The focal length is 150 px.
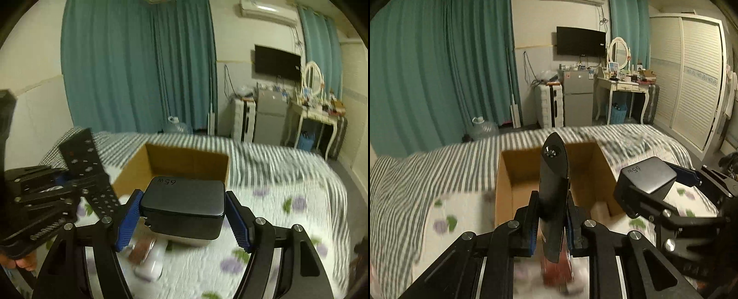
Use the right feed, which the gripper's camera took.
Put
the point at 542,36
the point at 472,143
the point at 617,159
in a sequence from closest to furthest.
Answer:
the point at 617,159 < the point at 472,143 < the point at 542,36

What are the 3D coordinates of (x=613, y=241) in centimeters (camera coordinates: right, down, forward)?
(3.2, 4.9, 6.5)

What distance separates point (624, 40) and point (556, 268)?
269.5 centimetres

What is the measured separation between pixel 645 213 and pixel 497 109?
227.6cm

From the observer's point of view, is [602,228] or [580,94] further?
[580,94]

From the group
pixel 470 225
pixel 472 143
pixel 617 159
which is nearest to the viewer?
pixel 470 225

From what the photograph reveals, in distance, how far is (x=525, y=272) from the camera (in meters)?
0.220

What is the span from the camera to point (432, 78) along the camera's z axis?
1.108m

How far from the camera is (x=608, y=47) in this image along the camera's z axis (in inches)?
69.09

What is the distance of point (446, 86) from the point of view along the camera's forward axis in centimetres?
144.7

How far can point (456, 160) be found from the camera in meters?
0.438

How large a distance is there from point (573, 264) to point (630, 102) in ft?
8.653

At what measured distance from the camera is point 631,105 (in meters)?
2.295

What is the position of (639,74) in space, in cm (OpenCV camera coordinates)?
(134.9, -120.1, 188.5)

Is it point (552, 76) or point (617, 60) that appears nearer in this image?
point (552, 76)

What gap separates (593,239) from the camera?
0.217 ft

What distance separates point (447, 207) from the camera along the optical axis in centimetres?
29.1

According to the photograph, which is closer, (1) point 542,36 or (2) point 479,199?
(2) point 479,199

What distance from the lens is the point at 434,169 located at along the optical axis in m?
0.391

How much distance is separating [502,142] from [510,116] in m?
1.817

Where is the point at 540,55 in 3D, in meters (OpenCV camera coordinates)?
(-0.181, -1.297, 1.765)

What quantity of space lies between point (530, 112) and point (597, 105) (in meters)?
1.038

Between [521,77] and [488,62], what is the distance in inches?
20.97
